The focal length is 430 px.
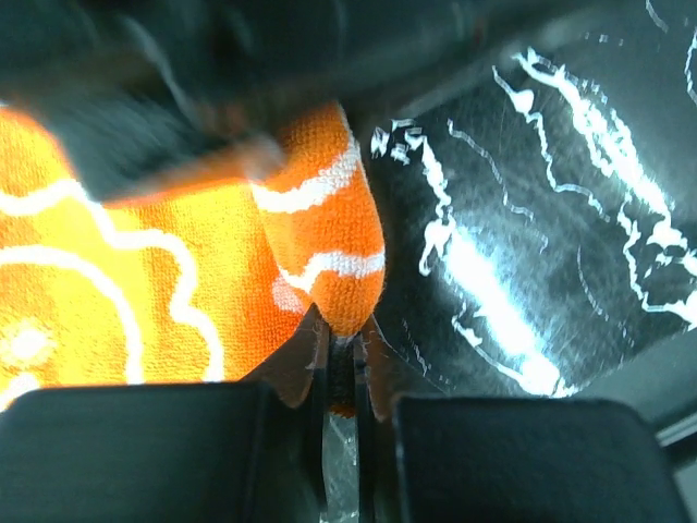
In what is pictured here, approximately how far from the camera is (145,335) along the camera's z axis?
6.37 inches

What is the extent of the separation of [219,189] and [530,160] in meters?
0.115

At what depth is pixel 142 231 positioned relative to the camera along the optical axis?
15.9cm

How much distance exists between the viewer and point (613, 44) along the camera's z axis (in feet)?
0.482

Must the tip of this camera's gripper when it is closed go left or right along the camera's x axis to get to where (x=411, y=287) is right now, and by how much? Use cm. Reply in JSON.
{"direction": "right", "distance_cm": 2.5}

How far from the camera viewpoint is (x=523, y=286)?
0.520 feet

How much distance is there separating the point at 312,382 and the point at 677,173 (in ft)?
0.488

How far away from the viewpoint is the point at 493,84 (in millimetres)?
153

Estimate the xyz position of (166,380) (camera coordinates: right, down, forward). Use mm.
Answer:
(-70, 44, 161)

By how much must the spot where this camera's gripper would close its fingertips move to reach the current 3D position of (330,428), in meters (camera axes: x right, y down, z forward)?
(-0.006, 0.047, 0.024)

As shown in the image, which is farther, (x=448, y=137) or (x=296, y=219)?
(x=448, y=137)

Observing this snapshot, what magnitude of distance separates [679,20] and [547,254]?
90 millimetres

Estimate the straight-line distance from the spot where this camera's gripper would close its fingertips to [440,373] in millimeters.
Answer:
47

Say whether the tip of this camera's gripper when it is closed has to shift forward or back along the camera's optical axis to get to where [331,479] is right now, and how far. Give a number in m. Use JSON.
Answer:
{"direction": "forward", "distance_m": 0.027}

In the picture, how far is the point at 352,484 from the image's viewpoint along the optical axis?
0.175 m

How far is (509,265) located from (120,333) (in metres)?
0.151

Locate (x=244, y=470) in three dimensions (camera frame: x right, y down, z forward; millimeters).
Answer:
(-12, 23, 47)

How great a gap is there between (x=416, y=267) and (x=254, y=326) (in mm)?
65

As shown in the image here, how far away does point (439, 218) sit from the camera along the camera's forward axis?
0.160m

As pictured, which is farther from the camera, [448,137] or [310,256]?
[448,137]

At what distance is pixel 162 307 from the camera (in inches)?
6.34

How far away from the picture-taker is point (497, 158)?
156 mm

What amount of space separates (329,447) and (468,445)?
151 millimetres

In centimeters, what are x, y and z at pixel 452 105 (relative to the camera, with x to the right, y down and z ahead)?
(3.8, -5.9, 15.6)
